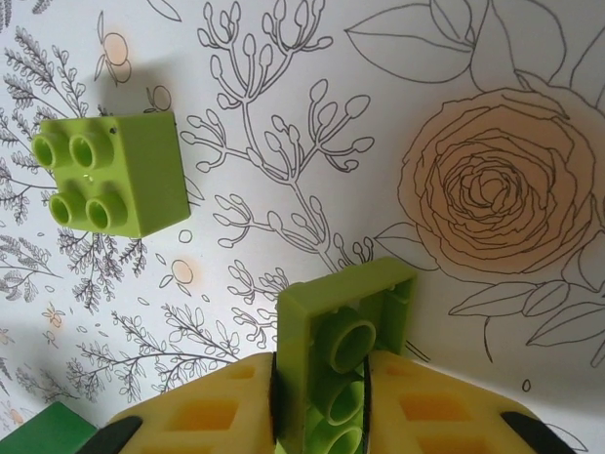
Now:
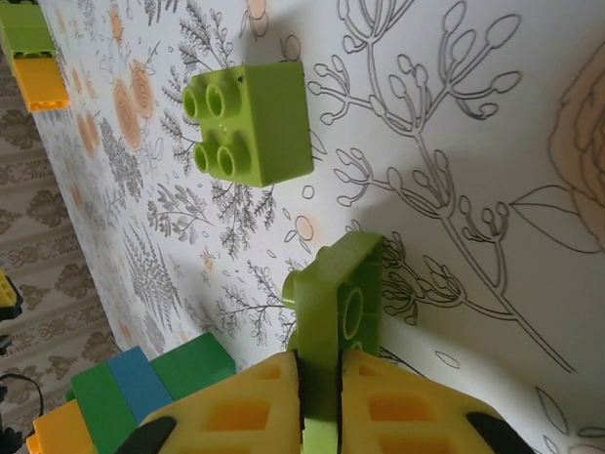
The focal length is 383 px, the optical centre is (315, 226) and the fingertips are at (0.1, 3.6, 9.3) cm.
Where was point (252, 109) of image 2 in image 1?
[127, 161]
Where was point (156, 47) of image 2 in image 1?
out of view
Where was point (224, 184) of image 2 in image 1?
[78, 232]
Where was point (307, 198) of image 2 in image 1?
[185, 242]
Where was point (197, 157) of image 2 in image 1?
[55, 209]
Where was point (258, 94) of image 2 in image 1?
[132, 145]
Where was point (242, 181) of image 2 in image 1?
[115, 231]
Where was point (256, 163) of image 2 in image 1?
[133, 214]
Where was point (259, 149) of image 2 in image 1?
[136, 200]
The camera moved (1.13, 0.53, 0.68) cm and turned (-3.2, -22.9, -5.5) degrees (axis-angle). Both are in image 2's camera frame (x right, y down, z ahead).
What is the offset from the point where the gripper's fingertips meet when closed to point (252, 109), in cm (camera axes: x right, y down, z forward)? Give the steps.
Match in image 1: (127, 161)
Lens distortion: small
Corrected for the turn = (127, 161) rotated by (3.2, 22.9, 5.5) degrees = (299, 137)
Shift in x = 299 - 252 = 47 px
Pixels from centre = 299 - 315 = -16 px
Depth = (focal length · move right - pixels from centre · move ahead) / shift = (383 · 1.13 - (-16) · 0.68) / 47 = (432.79 - (-10.88)) / 47 = 443.67 / 47 = 9.4 cm
Right of the camera = (x - centre x) · depth / focal length = (252 - 315) · 9.4 / 383 = -1.5 cm
Down from the camera = (y - centre y) · depth / focal length = (109 - 226) · 9.4 / 383 = -2.9 cm
Offset = (right, down, depth) - fingertips = (-1.5, -2.9, 9.4) - (0.1, 3.6, 9.3) = (-1.6, -6.5, 0.1) cm
Would the fingertips close on that exact spot? no
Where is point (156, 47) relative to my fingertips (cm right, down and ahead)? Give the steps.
Match in image 1: out of view, so can't triangulate
Depth ≈ 17.3 cm
Right of the camera ≈ -7.3 cm
Down from the camera ≈ -8.2 cm
Offset = (right, down, depth) - fingertips = (-7.3, -8.2, 17.3) - (0.1, 3.6, 9.3) = (-7.4, -11.8, 8.0) cm
Would the fingertips close on that exact spot? no
